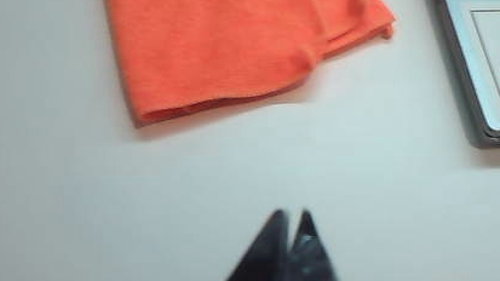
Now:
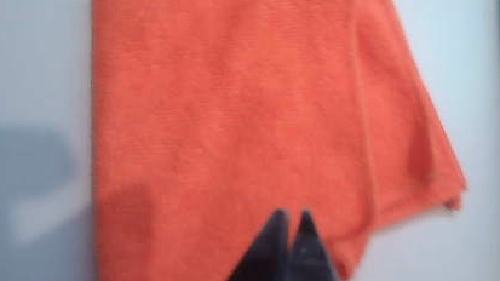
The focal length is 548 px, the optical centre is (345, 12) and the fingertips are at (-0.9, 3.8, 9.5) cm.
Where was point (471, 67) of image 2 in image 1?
out of view
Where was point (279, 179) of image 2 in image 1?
[252, 29]
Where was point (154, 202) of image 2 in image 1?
[162, 52]
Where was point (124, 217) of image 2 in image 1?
[141, 61]
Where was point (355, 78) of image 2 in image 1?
out of view
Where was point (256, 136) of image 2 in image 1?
[230, 8]
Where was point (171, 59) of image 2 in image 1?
out of view
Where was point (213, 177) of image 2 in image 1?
[203, 34]
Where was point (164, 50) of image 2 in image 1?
out of view
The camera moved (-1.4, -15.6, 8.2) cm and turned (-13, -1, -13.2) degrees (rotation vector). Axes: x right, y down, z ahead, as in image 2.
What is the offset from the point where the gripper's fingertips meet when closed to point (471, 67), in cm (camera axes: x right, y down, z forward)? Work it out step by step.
In image 1: out of view, so can't triangulate
Depth: about 31.8 cm
Right of the camera = (x - centre x) * depth / focal length = (471 - 345) * 31.8 / 548 = 7.3 cm
Down from the camera = (y - centre y) * depth / focal length = (67 - 12) * 31.8 / 548 = 3.2 cm
Offset = (right, down, depth) - fingertips = (7.3, 3.2, 31.8) - (-0.9, 3.8, 9.5) = (8.2, -0.6, 22.3) cm
Between the fingers? no
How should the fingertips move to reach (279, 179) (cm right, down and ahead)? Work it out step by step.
In image 1: (252, 29)
Lens distortion: small
With the camera's turn undone = (252, 29) rotated by (13, 1, 13.2) degrees = (273, -117)
Parallax in y = -117 - 179 = -296 px
Pixels from centre = -117 - 12 = -129 px
Depth = (focal length * move down - pixels from centre * move ahead) / parallax = (548 * (-15.6) - (-129) * 8.2) / (-296) = (-8548.8 - (-1057.8)) / (-296) = -7491 / (-296) = 25.3 cm
Right of the camera = (x - centre x) * depth / focal length = (279 - 345) * 25.3 / 548 = -3.0 cm
Down from the camera = (y - centre y) * depth / focal length = (179 - 12) * 25.3 / 548 = 7.7 cm
Offset = (right, down, depth) - fingertips = (-3.0, 7.7, 25.3) - (-0.9, 3.8, 9.5) = (-2.1, 3.9, 15.8) cm
Between the fingers? no
